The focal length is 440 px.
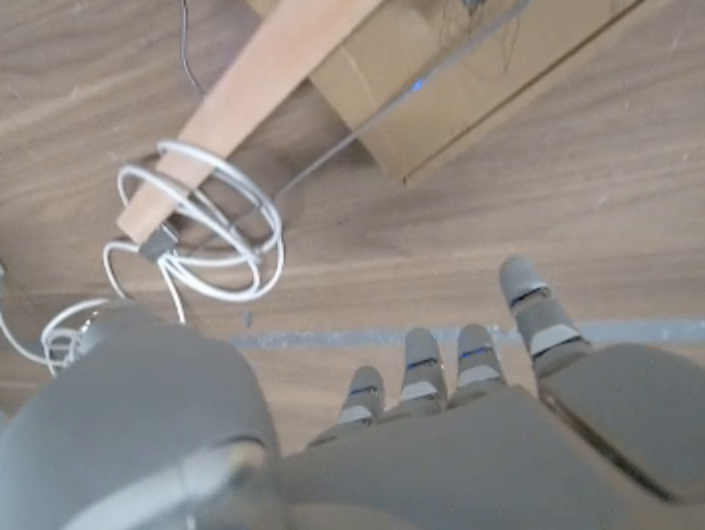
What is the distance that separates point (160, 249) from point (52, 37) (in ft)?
0.569

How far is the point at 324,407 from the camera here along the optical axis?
49.4 cm

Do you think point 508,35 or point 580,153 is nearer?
point 508,35

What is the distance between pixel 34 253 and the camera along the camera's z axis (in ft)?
1.495

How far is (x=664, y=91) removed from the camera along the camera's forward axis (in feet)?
0.877

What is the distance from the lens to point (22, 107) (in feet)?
1.149

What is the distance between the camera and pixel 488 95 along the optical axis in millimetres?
283

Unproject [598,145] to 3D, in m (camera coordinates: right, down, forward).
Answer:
(0.137, -0.061, 0.288)

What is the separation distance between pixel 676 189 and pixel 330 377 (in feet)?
0.995

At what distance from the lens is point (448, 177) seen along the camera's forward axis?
315mm

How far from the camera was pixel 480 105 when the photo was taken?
287 millimetres

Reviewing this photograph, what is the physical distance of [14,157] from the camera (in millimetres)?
382

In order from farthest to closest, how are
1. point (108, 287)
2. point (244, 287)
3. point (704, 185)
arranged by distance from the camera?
point (108, 287), point (244, 287), point (704, 185)

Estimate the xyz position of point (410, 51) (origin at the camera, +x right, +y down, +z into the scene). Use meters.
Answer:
(0.031, -0.112, 0.276)

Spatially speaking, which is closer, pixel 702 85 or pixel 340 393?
pixel 702 85

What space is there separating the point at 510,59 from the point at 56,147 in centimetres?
35.8

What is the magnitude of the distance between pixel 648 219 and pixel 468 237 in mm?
102

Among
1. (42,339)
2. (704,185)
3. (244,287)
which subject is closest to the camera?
(704,185)

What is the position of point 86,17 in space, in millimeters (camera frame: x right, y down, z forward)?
(-186, -159, 298)

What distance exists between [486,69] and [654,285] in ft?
0.583

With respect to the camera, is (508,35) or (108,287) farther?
(108,287)

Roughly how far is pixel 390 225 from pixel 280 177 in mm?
89

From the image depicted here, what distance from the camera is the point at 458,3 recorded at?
25.8cm
